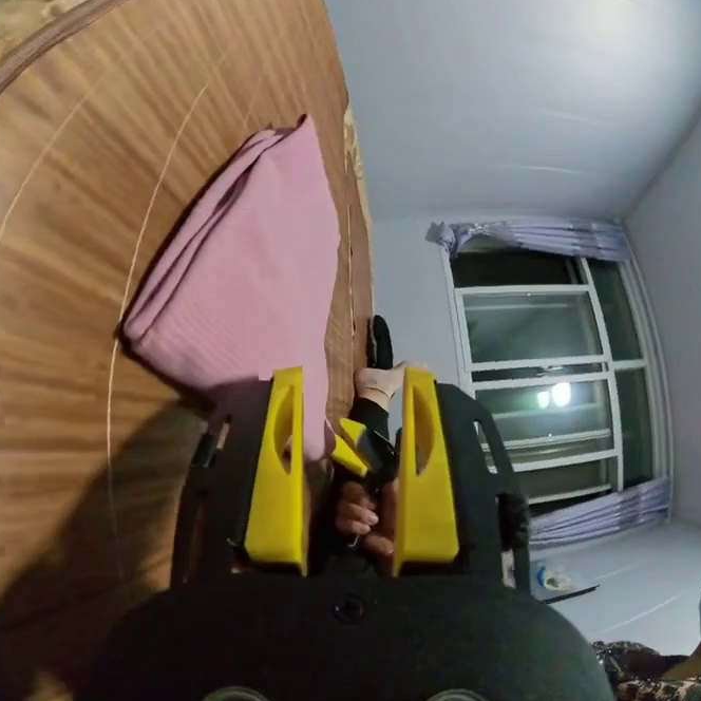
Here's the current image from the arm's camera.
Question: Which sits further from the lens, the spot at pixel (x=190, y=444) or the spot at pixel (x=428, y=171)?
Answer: The spot at pixel (x=428, y=171)

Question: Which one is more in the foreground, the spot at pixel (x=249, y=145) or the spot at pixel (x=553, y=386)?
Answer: The spot at pixel (x=249, y=145)

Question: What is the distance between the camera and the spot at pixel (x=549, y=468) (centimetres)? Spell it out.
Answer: Two hundred seven centimetres

